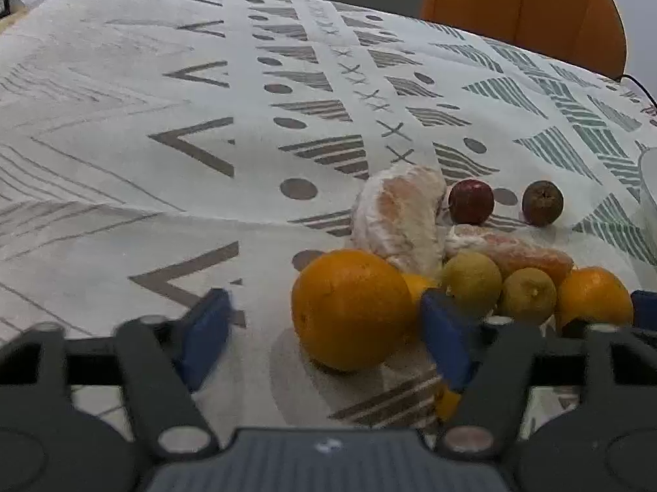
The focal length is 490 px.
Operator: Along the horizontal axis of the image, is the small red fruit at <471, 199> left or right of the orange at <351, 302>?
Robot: right
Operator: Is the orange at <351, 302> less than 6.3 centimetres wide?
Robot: yes
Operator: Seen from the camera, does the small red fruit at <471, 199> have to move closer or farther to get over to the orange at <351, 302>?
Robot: closer
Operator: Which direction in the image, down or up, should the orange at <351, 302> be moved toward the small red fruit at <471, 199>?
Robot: up
